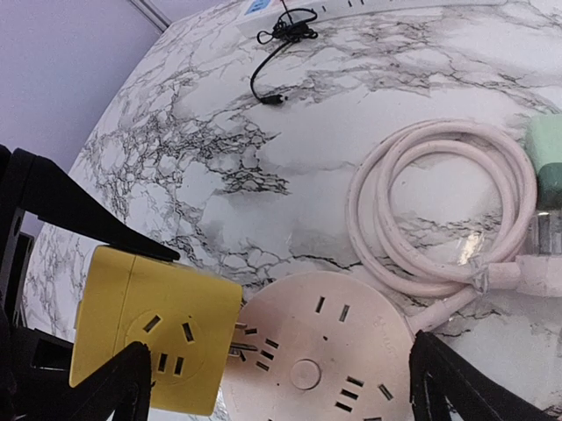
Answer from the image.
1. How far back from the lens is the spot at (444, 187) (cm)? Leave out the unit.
15
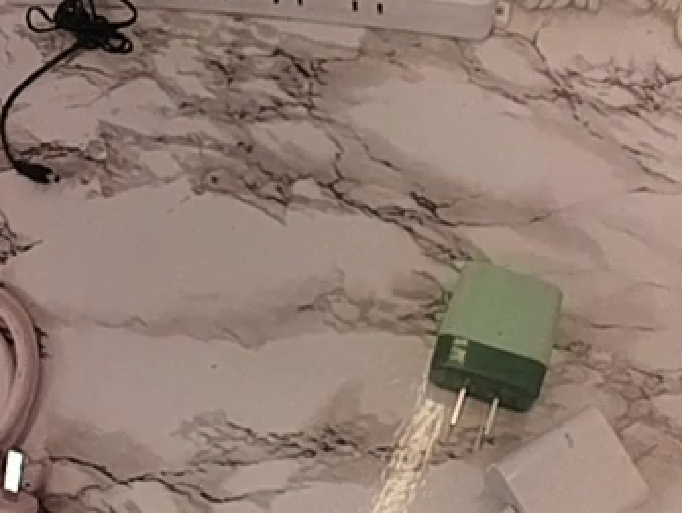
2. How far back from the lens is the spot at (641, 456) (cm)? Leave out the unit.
24
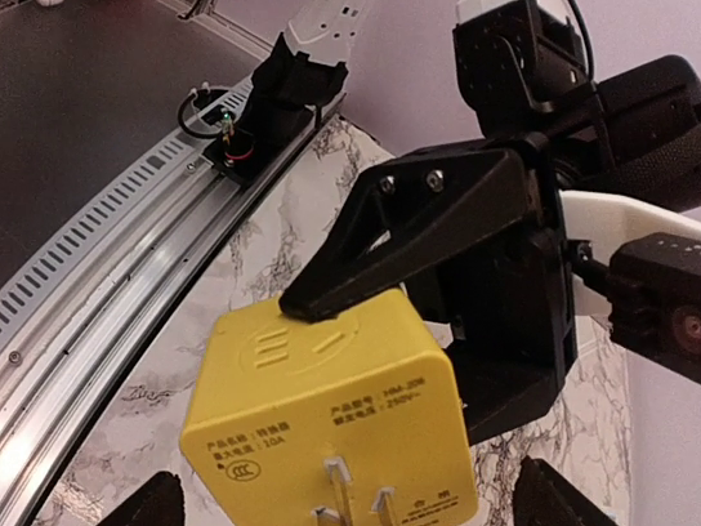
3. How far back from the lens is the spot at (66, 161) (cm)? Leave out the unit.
39
